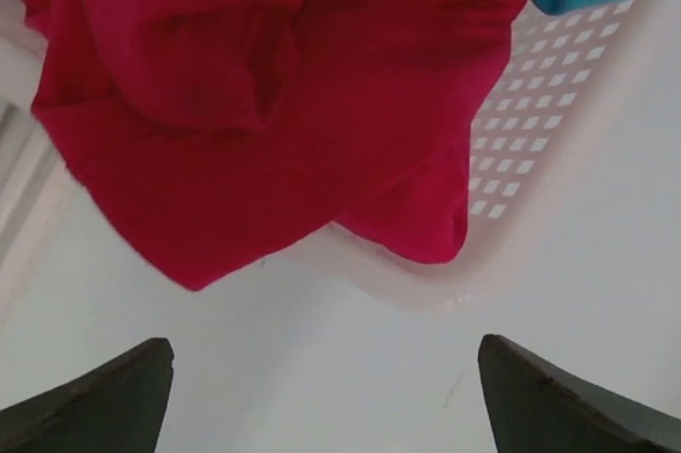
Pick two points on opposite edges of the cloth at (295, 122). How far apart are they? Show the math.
Actual span ≈ 13.5 cm
Endpoints: (41, 122), (469, 122)
Apparent span = 469 - 41 = 428 px
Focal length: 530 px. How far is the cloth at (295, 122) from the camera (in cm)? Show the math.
Depth = focal length × actual span / apparent span = 530 × 13.5 / 428 = 16.7 cm
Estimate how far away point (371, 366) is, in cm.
30.6
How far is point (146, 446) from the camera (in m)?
0.13
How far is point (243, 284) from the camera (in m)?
0.29
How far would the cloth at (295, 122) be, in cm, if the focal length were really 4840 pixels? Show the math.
Depth = focal length × actual span / apparent span = 4840 × 13.5 / 428 = 152.7 cm
